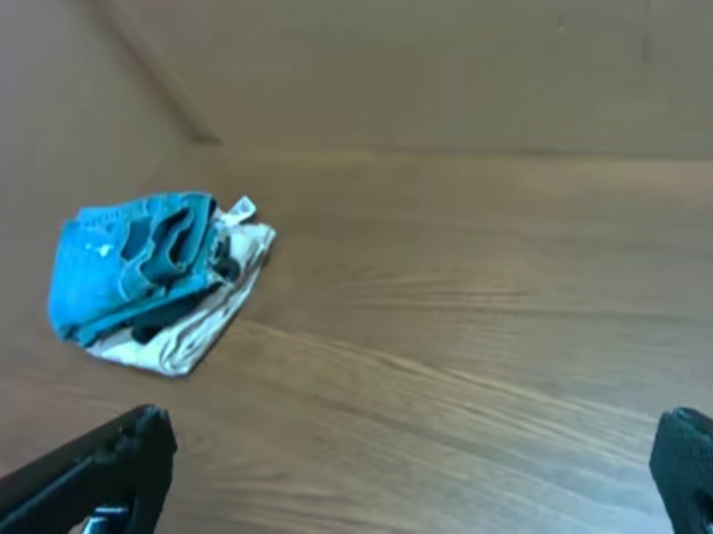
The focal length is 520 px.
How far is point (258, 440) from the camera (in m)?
0.607
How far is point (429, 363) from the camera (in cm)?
60.6
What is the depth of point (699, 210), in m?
0.633
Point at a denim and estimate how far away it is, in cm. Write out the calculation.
Pixel: (135, 245)
Endpoints: (52, 282), (209, 252)
Apparent size = sqrt((209 - 52)^2 + (282 - 252)^2) = 160 px
Real size ≈ 23.9 cm
Depth = focal length * real size / apparent size = 520 * 23.9 / 160 = 77.7 cm
